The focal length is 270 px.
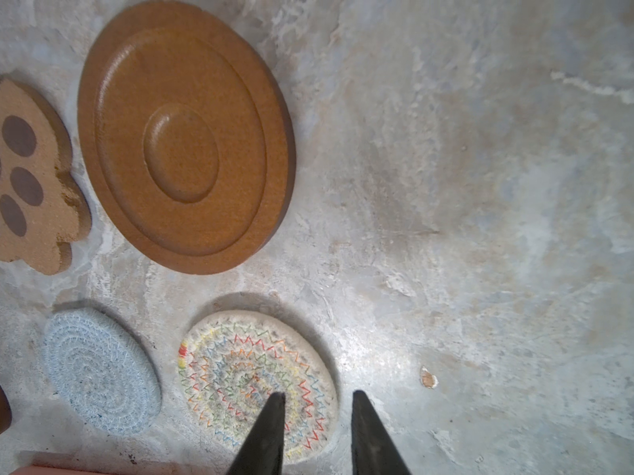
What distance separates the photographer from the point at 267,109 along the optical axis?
0.111 m

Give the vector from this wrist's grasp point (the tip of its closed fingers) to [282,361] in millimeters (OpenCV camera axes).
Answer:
(-16, 8, 55)

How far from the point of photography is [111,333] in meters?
0.174

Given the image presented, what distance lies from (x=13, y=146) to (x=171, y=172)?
103mm

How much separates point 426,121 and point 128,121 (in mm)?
134

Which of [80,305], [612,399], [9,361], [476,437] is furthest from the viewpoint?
[9,361]

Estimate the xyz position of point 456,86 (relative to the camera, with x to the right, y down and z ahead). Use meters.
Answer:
(0.052, -0.052, 0.105)

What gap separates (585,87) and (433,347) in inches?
4.33

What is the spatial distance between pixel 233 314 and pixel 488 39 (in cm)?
15.4

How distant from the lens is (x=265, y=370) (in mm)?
150

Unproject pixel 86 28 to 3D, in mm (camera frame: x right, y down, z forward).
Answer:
(-109, -93, 133)

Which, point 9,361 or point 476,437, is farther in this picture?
point 9,361

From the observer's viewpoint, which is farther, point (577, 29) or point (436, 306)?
point (436, 306)

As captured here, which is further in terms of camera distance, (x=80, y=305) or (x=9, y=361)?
(x=9, y=361)

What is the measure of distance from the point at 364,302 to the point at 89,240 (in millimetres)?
173

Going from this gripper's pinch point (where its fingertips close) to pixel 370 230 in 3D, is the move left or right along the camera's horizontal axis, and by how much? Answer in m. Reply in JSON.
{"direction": "right", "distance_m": 0.027}

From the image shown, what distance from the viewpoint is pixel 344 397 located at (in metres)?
0.151

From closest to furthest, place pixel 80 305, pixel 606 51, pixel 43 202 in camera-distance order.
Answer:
pixel 606 51 → pixel 43 202 → pixel 80 305

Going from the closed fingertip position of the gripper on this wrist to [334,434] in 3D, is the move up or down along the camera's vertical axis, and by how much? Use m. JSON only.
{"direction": "down", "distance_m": 0.058}

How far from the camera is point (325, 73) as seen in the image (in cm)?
11.3

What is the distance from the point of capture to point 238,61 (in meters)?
0.109

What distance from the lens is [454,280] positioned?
12.1cm

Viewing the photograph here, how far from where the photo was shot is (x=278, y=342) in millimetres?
141

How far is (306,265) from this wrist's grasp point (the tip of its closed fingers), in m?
0.063

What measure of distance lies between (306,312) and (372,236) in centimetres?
5.3

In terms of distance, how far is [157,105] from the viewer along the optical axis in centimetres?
12.5

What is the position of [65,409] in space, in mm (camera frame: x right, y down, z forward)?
(-222, 142, 222)
